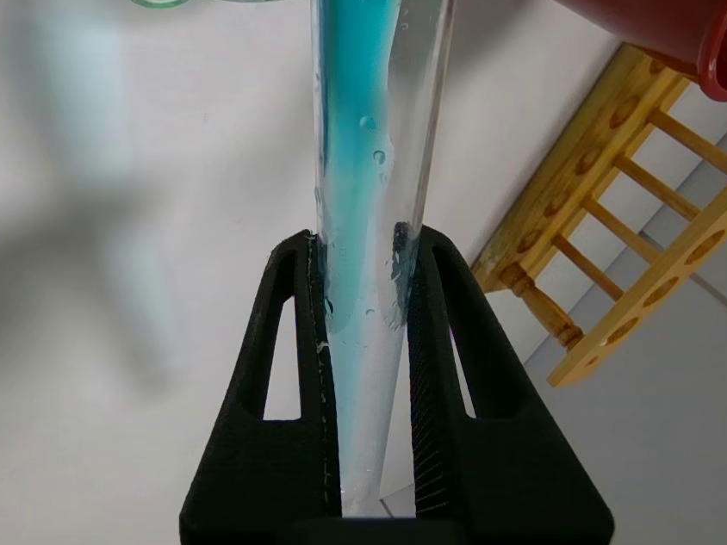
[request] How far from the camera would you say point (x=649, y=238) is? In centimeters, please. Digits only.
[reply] 49.6
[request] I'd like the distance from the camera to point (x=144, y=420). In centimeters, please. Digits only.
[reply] 27.9
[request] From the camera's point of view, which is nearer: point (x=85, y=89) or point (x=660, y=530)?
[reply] point (x=85, y=89)
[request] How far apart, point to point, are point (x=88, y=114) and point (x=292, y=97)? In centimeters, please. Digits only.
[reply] 6.7
